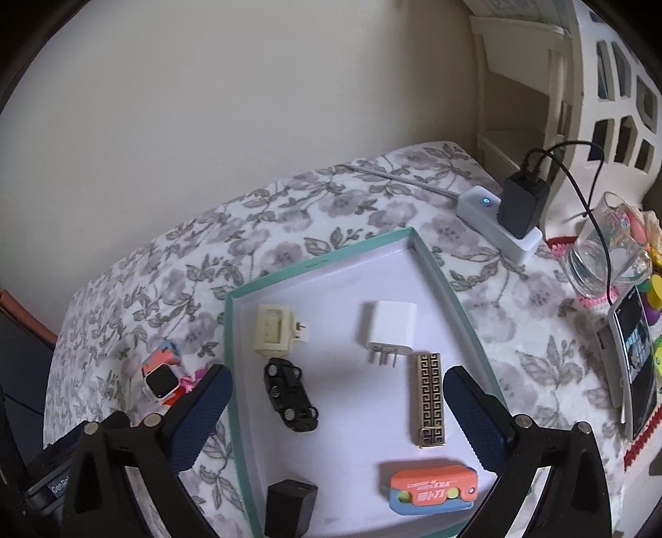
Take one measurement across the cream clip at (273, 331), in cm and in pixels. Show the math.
Real span ≈ 5.3 cm
Edges: (255, 330), (307, 333)
Apparent span = √((307 - 255)² + (333 - 330)²) = 52 px
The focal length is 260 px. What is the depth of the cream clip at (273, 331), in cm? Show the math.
Depth = focal length · real span / apparent span = 260 · 5.3 / 52 = 26.5 cm
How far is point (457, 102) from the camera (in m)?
0.360
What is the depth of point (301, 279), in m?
0.295
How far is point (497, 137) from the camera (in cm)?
38.3
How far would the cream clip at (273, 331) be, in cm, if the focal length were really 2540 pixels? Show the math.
Depth = focal length · real span / apparent span = 2540 · 5.3 / 52 = 258.9 cm
